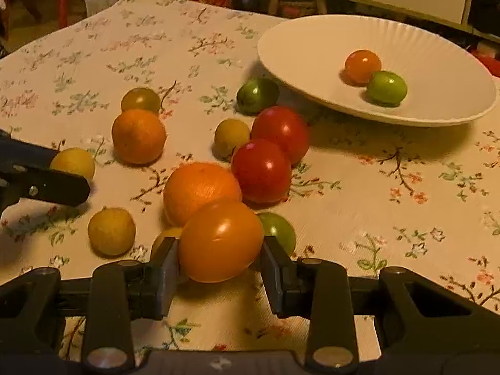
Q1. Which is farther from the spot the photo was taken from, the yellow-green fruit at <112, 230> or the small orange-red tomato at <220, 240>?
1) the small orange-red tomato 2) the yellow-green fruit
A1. 2

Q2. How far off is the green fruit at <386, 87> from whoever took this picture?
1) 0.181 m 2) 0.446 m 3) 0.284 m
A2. 3

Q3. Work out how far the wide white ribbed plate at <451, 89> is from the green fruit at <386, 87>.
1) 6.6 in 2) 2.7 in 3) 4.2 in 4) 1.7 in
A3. 2

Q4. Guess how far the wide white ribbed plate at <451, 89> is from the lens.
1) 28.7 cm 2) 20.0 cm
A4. 1

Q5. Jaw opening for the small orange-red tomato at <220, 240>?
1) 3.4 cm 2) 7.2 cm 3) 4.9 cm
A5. 1

